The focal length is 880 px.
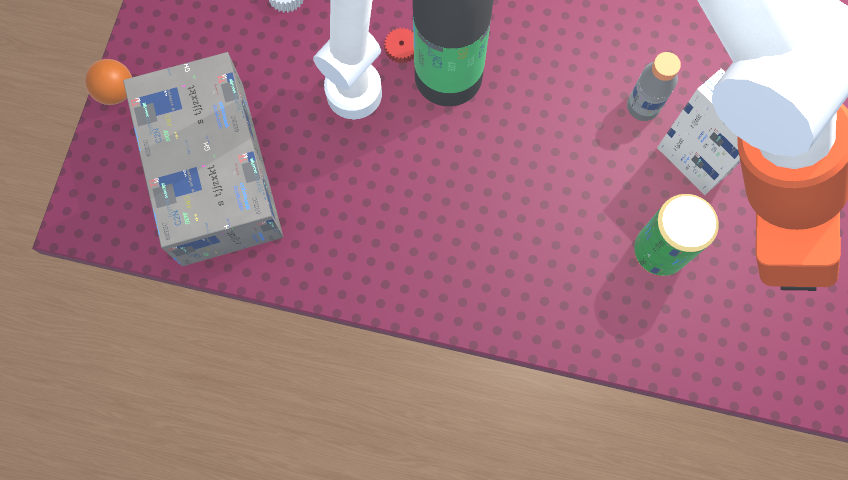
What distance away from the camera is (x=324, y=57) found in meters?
0.999

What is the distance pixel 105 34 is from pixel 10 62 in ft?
0.773

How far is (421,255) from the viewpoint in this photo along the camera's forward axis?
107.4cm

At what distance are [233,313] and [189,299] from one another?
106 mm

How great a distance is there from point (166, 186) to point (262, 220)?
0.117 meters

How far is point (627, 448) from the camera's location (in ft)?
6.209

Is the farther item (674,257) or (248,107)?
(248,107)

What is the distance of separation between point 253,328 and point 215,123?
1006mm

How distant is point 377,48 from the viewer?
1020mm

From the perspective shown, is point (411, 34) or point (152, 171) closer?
point (152, 171)

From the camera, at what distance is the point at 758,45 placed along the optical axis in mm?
415

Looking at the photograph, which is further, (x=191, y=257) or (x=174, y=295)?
(x=174, y=295)

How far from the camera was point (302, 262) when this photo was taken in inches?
42.22

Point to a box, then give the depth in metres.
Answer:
(201, 160), 1.011 metres

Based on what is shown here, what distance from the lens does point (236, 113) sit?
102.7 cm

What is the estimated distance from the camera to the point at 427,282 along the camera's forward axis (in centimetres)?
106.5

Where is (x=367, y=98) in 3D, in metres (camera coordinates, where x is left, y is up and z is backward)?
(0.070, 0.175, -1.092)

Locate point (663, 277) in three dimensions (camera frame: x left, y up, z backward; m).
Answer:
(-0.290, -0.045, -1.066)
